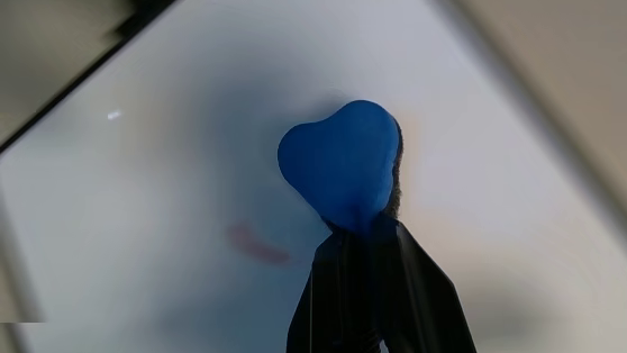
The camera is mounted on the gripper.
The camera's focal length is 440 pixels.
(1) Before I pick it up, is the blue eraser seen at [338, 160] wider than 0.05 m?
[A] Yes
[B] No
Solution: B
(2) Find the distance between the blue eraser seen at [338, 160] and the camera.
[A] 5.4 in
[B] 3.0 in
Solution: A
